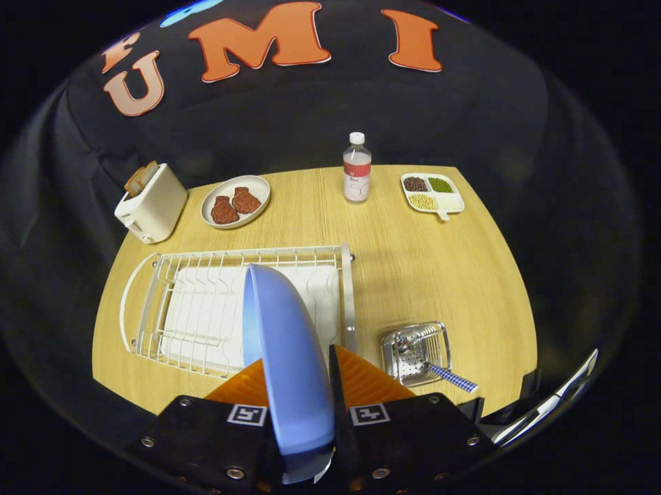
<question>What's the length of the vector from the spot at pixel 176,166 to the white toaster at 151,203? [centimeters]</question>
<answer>32.3 centimeters</answer>
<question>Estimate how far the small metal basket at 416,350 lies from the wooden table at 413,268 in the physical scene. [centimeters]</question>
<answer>17.7 centimeters</answer>
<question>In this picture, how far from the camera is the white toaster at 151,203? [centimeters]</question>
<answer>41.4 centimeters</answer>
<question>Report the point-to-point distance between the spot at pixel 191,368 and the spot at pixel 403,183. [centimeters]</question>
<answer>63.8 centimeters</answer>
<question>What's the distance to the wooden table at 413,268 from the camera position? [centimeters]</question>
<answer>40.5 centimeters</answer>
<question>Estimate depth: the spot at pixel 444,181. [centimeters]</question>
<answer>53.0 centimeters</answer>
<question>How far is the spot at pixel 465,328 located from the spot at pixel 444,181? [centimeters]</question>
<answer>42.2 centimeters</answer>
